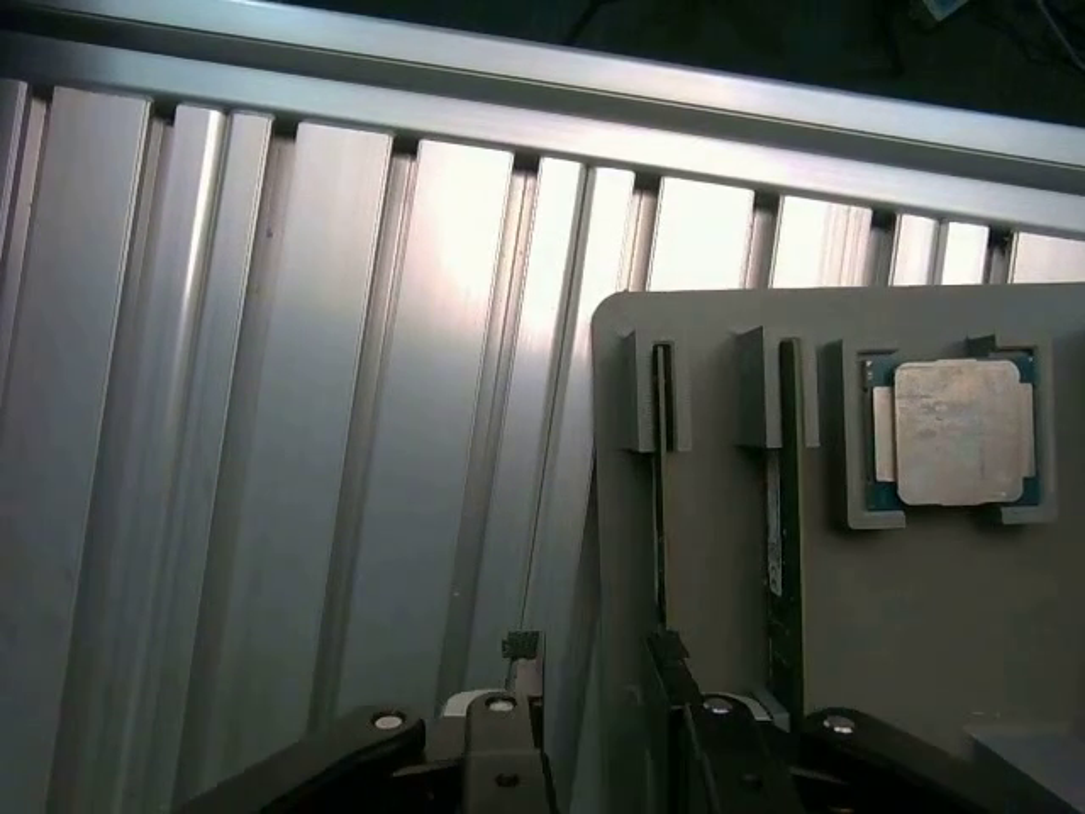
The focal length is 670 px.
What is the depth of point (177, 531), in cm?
21.2
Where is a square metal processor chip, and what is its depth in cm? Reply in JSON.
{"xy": [962, 411], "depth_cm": 19.7}
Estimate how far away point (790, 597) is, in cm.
18.9
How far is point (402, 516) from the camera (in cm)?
21.3
